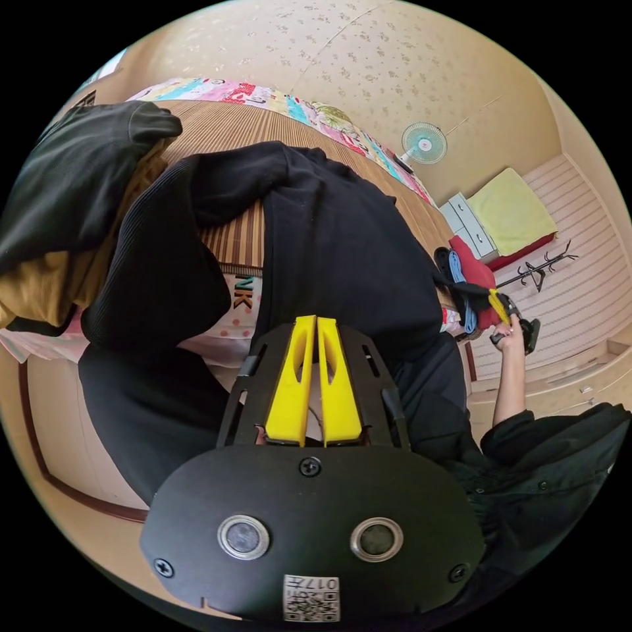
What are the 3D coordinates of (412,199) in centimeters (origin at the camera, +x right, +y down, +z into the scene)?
(52.3, -68.2, 82.9)

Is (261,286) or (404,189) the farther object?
(404,189)

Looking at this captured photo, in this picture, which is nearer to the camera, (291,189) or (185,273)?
(185,273)

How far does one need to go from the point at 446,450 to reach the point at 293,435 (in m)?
0.401

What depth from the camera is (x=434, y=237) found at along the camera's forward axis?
763mm

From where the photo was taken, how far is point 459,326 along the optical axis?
60.6 centimetres

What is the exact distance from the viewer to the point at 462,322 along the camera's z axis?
0.595m

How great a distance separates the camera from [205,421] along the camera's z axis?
0.162 meters

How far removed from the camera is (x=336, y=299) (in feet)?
0.926

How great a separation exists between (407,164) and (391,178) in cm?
77.3

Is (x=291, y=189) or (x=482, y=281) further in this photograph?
(x=482, y=281)

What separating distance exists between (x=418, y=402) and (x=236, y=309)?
43.8cm

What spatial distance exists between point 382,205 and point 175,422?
594mm

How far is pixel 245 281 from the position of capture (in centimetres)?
22.3

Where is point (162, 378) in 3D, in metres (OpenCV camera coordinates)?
(-0.179, 0.064, 0.164)

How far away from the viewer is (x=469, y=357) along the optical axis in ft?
6.982

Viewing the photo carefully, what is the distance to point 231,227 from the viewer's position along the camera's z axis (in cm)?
22.9

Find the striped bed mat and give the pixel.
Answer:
(230, 131)
